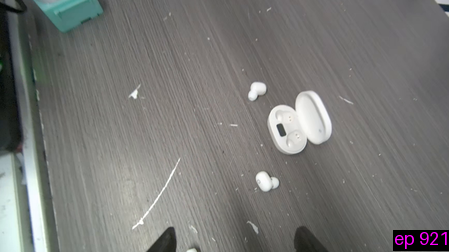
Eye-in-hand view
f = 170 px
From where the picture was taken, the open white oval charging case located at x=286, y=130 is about 0.212 m away.
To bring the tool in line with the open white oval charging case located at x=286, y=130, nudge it right.
